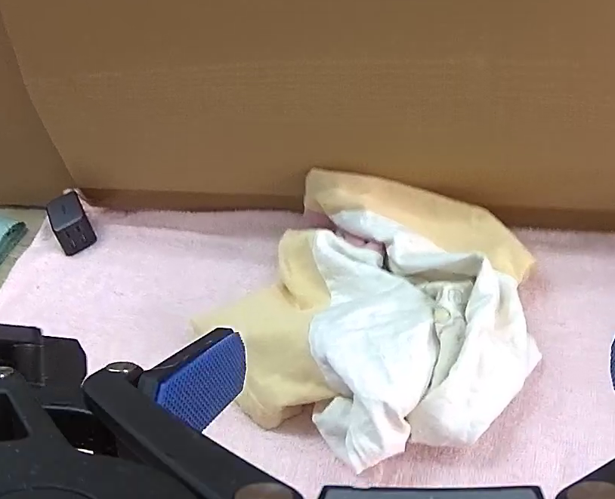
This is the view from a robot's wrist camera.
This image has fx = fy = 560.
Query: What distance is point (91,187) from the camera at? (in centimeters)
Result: 56.6 cm.
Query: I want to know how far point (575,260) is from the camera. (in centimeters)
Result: 40.0 cm.
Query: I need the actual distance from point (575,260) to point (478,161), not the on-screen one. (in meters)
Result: 0.112 m.
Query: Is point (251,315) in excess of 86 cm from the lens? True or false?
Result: False.
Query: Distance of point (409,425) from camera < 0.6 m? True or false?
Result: True.
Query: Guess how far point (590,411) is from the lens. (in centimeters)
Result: 33.2 cm.
